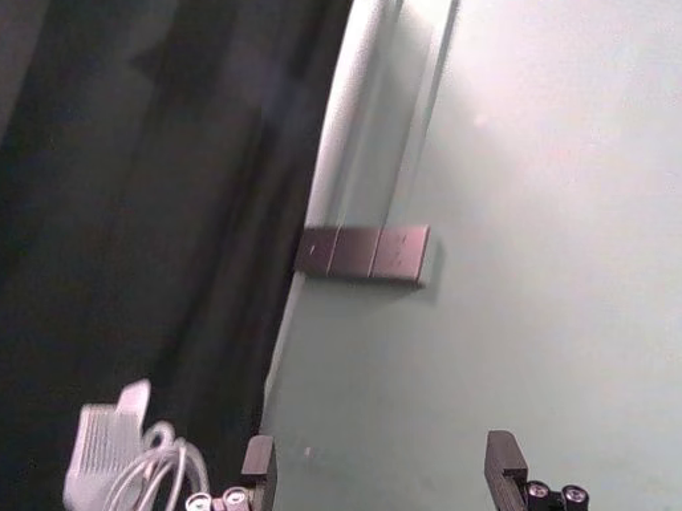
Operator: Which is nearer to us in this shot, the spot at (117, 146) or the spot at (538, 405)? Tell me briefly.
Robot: The spot at (538, 405), it seems.
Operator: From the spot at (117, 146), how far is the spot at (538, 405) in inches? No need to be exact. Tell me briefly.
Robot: Somewhere around 28 inches.
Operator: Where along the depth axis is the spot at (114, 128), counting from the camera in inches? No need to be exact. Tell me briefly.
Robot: I'd say 31 inches.
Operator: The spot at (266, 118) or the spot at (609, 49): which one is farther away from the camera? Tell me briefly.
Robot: The spot at (266, 118) lies farther out.
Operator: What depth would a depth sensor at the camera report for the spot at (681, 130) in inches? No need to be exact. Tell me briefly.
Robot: I'd estimate 26 inches.
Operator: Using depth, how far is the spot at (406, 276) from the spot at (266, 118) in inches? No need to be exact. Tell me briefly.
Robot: Around 16 inches, point to point.
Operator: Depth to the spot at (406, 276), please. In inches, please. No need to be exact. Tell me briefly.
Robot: Close to 31 inches.
